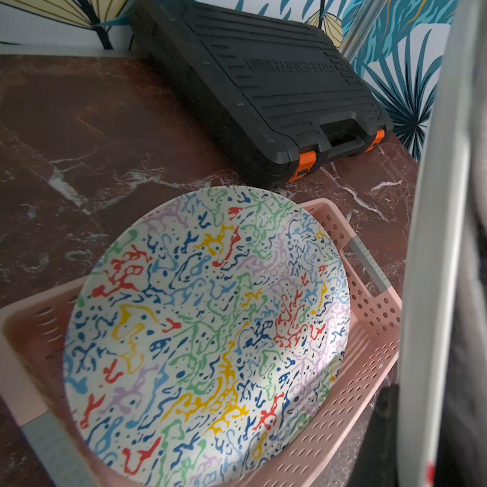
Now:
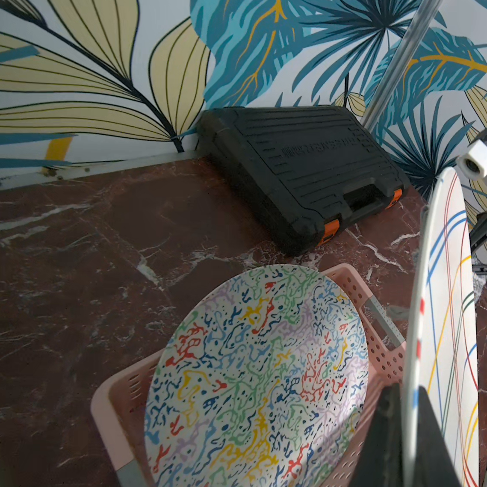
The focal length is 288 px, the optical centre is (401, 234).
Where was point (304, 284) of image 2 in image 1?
[277, 214]
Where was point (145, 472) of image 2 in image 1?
[68, 427]
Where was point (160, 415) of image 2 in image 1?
[87, 358]
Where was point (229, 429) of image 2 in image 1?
[186, 377]
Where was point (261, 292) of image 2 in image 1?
[223, 218]
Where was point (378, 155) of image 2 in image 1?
[358, 88]
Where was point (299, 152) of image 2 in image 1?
[266, 67]
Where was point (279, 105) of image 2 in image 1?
[240, 8]
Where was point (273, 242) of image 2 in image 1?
[235, 172]
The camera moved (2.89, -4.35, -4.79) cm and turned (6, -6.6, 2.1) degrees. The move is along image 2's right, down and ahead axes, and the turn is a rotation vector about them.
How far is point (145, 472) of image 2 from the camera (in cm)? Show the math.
In image 1: (68, 427)
Lens distortion: small, but non-square pixels can throw off triangulation
Estimated depth ≈ 22.8 cm
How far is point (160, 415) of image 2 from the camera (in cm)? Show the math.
In image 1: (87, 358)
Lens distortion: small, but non-square pixels can throw off triangulation
Estimated depth ≈ 25.5 cm
